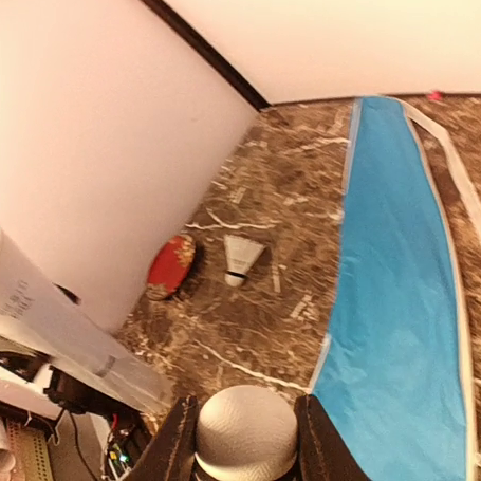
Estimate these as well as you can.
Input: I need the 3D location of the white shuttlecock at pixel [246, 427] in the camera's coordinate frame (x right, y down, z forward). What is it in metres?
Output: 0.000, 0.049, 0.080
